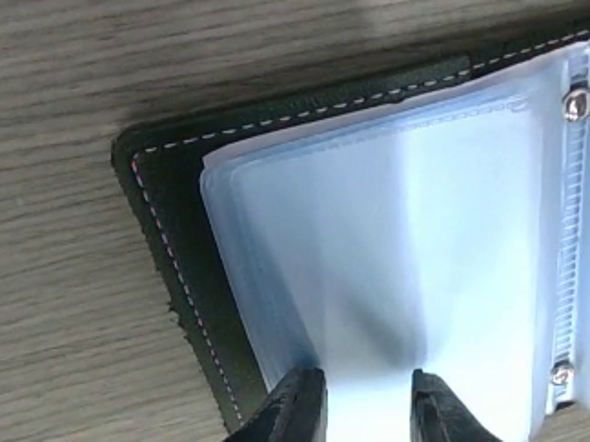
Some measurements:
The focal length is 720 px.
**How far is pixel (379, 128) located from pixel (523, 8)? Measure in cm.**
3.3cm.

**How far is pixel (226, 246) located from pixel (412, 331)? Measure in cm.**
4.4cm.

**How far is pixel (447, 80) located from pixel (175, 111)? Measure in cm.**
4.4cm.

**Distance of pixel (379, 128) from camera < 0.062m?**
No.

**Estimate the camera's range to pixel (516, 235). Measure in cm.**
13.4cm.

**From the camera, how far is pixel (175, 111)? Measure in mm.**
118mm.

